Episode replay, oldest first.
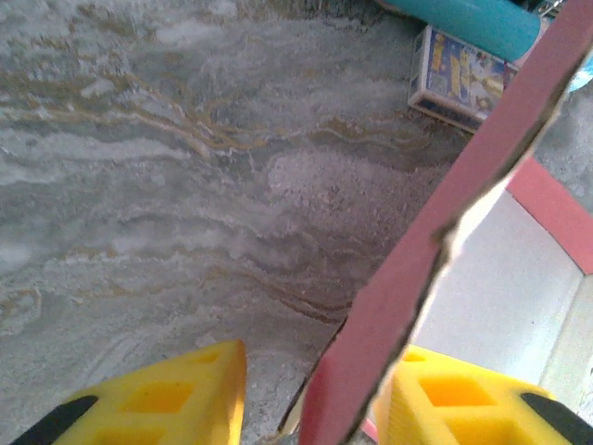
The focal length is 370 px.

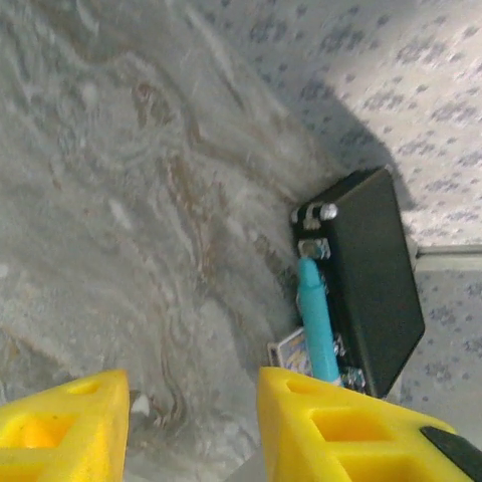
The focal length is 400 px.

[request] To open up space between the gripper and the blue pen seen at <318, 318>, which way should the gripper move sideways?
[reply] left
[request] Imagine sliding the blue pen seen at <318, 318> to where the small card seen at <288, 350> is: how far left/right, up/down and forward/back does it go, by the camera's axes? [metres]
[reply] left by 0.040 / down by 0.038 / back by 0.008
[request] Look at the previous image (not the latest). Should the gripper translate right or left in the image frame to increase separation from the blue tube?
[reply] left
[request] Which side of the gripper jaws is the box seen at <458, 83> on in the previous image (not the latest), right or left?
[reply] right
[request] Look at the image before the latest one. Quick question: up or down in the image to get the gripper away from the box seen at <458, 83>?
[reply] down
